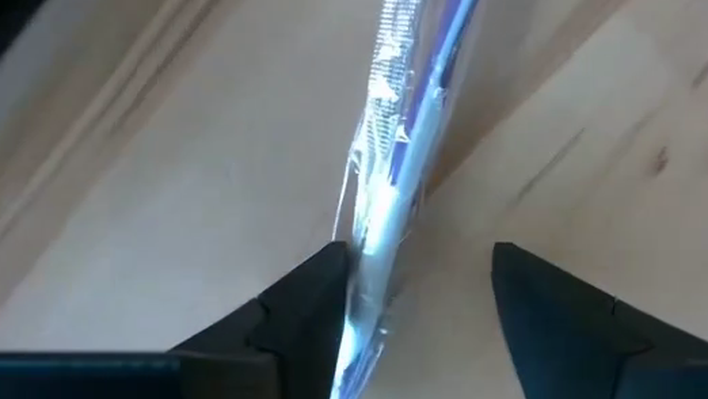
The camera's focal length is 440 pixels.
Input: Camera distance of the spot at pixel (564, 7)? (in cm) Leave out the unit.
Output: 9
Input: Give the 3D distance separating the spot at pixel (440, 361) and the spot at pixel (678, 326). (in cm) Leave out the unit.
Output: 5
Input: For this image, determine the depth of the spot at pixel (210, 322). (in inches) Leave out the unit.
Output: 4
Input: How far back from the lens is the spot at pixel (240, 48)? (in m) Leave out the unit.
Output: 0.09
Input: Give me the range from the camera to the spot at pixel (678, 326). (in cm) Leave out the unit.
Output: 10
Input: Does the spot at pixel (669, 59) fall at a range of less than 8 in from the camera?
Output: Yes
